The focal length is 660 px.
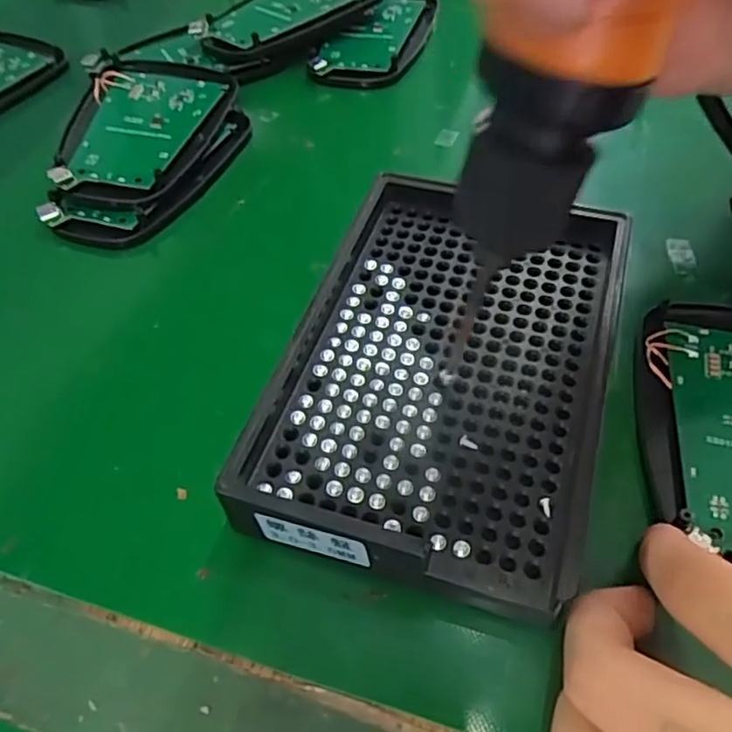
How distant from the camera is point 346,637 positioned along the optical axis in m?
0.167

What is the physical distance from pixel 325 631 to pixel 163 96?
24.3 cm

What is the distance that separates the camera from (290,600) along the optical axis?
17.3 centimetres

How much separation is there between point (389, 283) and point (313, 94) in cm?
15.5

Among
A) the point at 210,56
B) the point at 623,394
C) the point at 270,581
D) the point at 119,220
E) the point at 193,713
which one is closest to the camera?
the point at 193,713

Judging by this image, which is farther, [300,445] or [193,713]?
[300,445]

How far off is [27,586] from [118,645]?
32mm

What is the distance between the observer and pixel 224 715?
15.5 cm

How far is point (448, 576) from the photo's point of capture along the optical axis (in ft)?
0.524

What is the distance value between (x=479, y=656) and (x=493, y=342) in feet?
0.292

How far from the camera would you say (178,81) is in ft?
0.996

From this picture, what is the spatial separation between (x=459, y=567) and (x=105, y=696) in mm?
91

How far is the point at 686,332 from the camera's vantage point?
0.698 feet

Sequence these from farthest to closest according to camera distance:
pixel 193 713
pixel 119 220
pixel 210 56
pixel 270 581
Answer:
pixel 210 56, pixel 119 220, pixel 270 581, pixel 193 713

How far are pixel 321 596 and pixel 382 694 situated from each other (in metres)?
0.028

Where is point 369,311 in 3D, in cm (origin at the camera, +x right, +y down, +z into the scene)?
(0.1, -1.8, 21.4)

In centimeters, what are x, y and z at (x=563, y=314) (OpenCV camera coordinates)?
(6.3, -1.7, 20.9)

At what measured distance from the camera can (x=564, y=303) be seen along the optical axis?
0.695 feet

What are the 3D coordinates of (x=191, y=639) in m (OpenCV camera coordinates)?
(-0.044, 0.070, 0.167)

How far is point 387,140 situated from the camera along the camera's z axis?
0.964 ft

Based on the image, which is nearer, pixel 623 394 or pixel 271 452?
pixel 271 452

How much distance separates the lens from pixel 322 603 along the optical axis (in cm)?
17.2

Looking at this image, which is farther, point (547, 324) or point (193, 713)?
point (547, 324)
